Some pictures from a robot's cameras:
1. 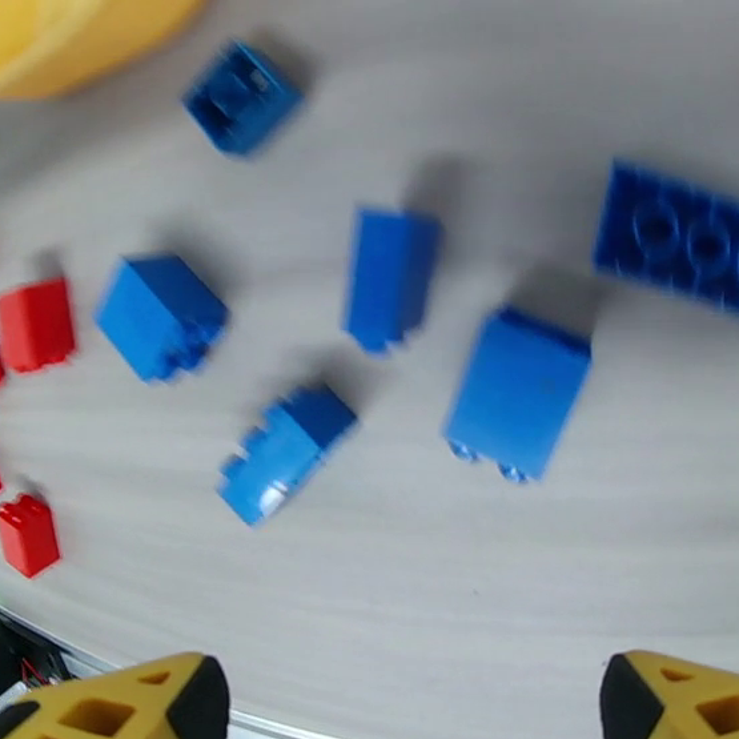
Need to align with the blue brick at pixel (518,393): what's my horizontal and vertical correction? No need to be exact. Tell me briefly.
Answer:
It needs 23 mm to the right and 20 mm up.
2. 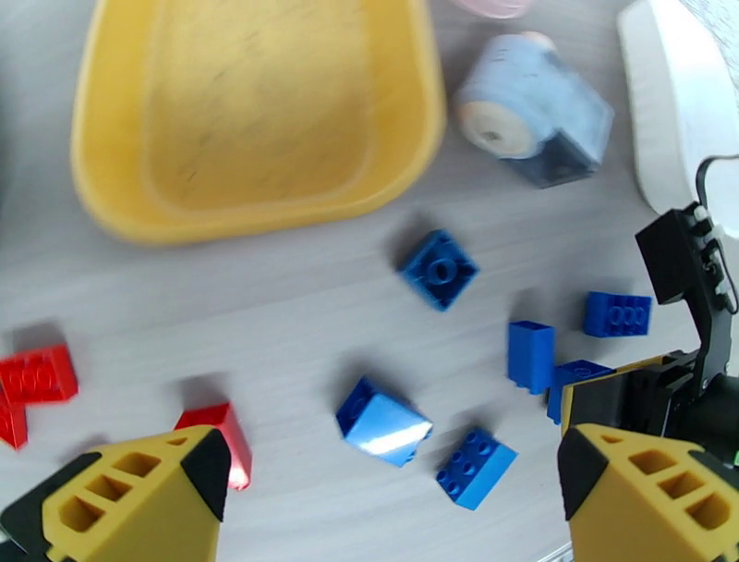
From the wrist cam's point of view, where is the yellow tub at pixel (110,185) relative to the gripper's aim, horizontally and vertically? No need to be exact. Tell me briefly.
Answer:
Jog 124 mm to the left and 56 mm up.
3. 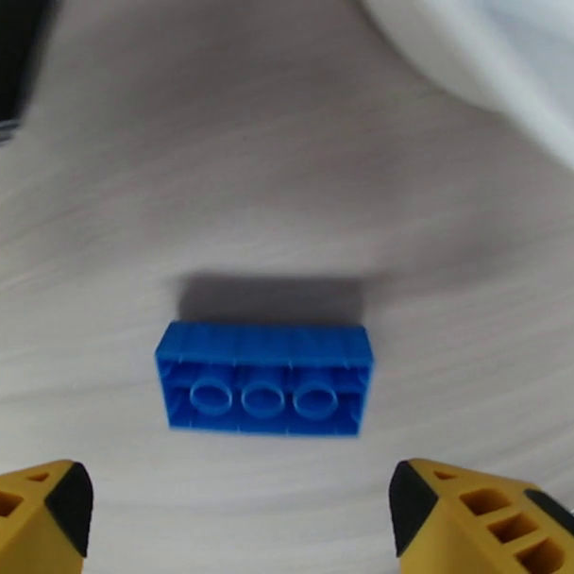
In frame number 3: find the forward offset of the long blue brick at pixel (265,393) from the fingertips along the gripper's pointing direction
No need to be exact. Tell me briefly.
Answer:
34 mm more.
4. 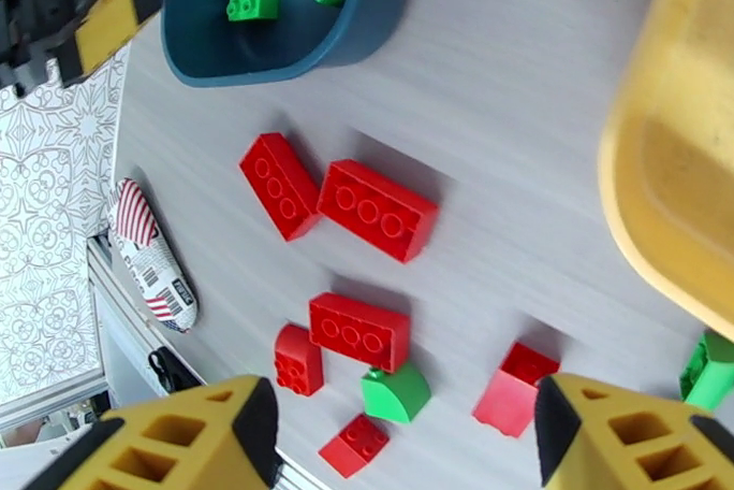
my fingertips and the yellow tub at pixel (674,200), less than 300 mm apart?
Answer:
Yes
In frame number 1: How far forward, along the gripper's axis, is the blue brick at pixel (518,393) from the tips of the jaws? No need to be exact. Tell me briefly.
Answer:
Looks like 79 mm.
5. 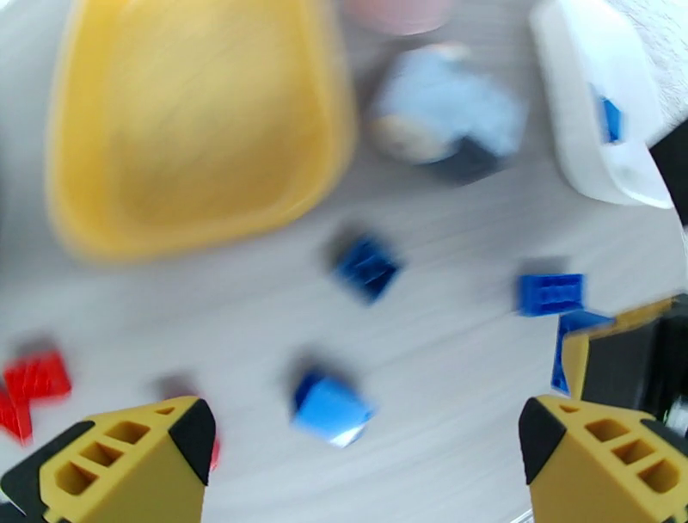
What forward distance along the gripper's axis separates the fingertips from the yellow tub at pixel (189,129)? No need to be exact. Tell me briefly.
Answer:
163 mm.
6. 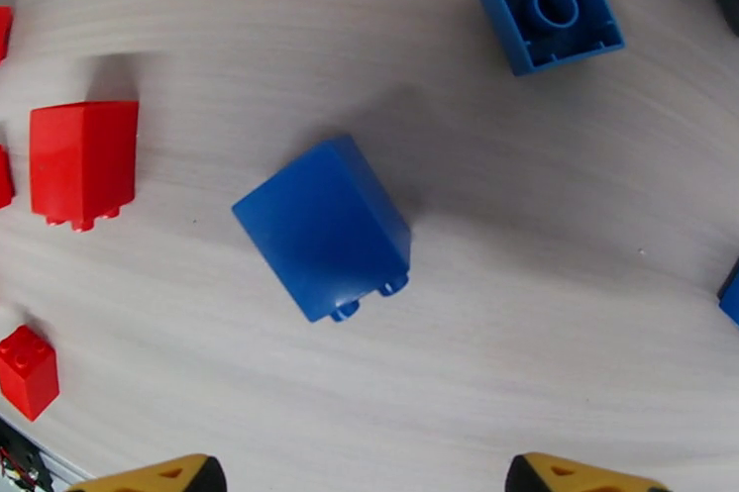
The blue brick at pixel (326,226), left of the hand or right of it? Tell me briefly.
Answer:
The blue brick at pixel (326,226)? left.
